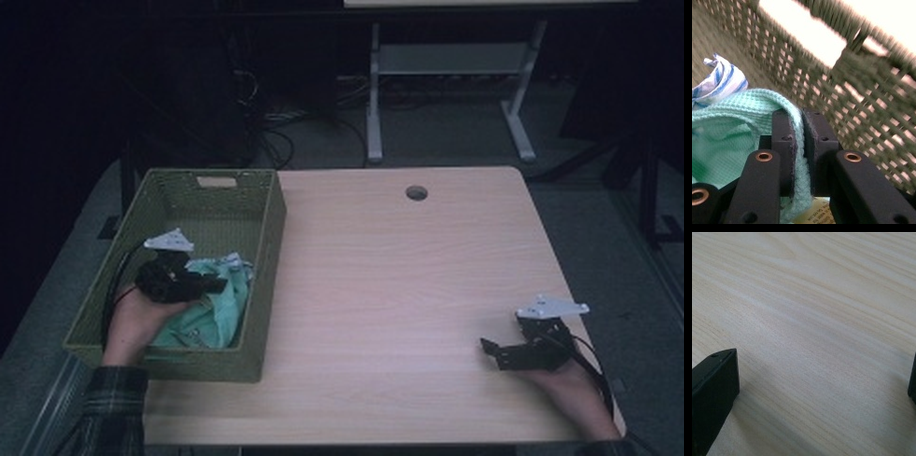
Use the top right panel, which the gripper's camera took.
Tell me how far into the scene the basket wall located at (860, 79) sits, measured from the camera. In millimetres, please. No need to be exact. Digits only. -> 139
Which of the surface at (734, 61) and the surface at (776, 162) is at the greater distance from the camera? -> surface at (734, 61)
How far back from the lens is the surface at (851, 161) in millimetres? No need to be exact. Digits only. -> 71
